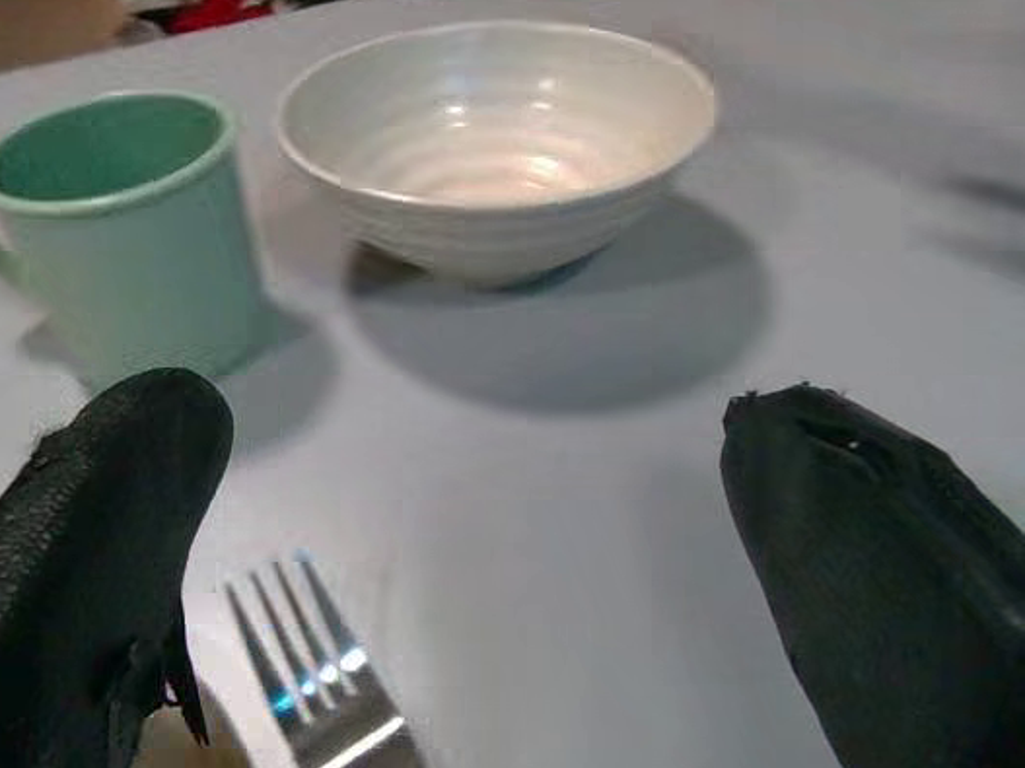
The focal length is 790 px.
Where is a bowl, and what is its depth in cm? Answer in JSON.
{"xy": [487, 150], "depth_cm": 36.0}
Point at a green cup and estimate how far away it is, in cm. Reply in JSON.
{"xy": [166, 286], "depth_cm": 24.9}
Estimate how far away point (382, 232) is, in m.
0.271
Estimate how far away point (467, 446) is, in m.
0.247
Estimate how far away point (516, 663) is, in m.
0.192
